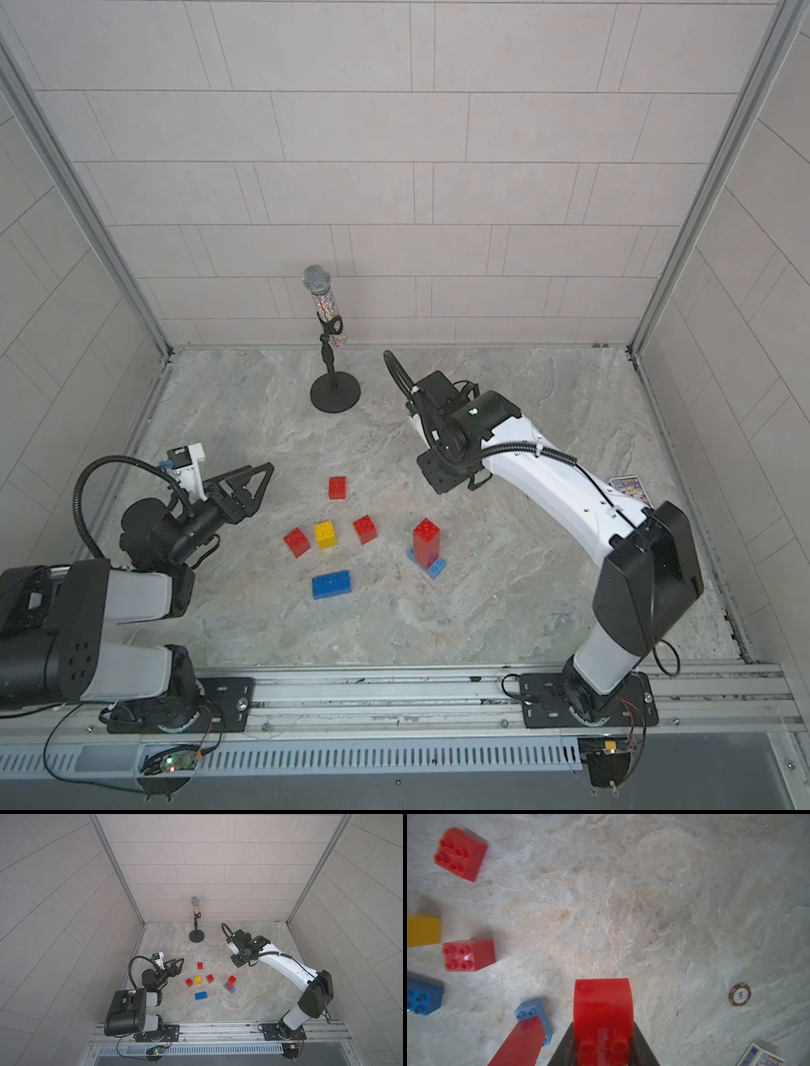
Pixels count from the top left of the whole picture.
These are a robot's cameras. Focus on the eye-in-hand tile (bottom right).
**Question:** Which side of the fingers is the poker chip at x=739, y=994 on, and how far over in cm?
**Answer:** 24.4 to the right

**Question:** Determine the vertical component, in the gripper camera image, of the small printed card box at x=760, y=1056's offset from the gripper's pointing line. [cm]
**Answer:** 19.4 down

**Question:** does the gripper need to shift right to line up with the small printed card box at x=760, y=1056
(yes/no)
**Answer:** yes

**Question:** What is the depth gap between the gripper fingertips and the poker chip at x=739, y=994, along the approach direction only in cm? Just the number.
**Answer:** 12.9

**Question:** What is the distance between the camera and the small printed card box at x=760, y=1056 in cm? Just the number.
**Answer:** 25.8

